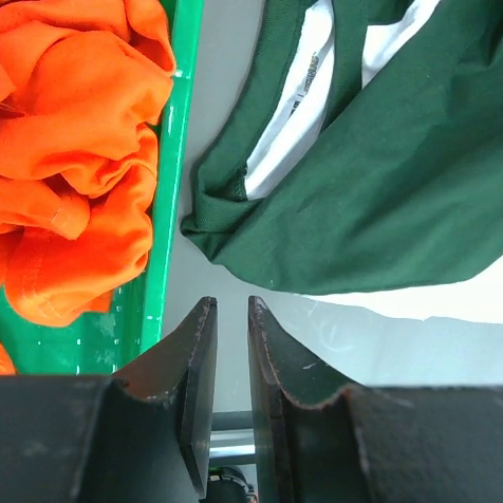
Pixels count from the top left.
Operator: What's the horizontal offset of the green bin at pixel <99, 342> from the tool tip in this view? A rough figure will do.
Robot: Left: 9 centimetres.
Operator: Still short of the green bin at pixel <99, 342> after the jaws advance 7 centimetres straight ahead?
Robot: No.
